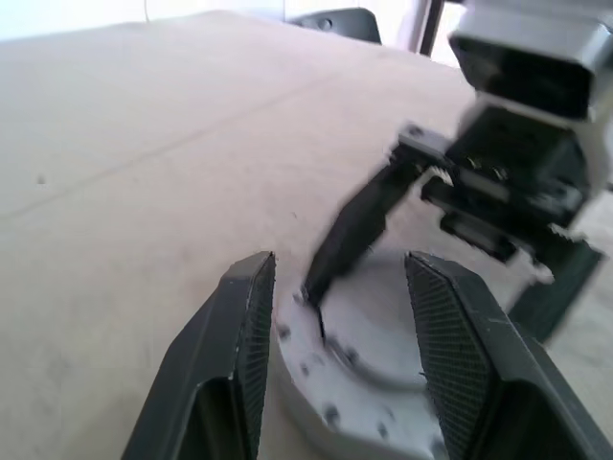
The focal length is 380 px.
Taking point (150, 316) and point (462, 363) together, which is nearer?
point (462, 363)

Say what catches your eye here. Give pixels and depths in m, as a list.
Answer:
- pale side wall [321,436]: 0.124 m

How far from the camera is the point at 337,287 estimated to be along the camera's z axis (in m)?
0.159

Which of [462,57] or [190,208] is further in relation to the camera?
[190,208]

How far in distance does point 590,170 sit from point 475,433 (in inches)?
4.66

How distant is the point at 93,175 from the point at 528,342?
271mm

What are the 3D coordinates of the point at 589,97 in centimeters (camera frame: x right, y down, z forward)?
(8.1, -3.9, 10.7)

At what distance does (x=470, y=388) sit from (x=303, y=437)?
3.44 inches

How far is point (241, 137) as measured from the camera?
316 mm

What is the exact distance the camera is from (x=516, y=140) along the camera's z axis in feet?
0.443

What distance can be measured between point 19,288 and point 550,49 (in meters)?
0.229

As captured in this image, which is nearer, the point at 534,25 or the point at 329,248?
the point at 534,25

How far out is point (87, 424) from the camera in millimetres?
136

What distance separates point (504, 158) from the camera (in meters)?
0.135

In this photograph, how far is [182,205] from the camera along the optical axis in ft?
0.784

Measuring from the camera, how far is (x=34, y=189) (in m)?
0.240

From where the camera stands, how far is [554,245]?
13.9cm

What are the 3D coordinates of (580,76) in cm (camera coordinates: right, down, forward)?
(7.4, -4.3, 10.1)
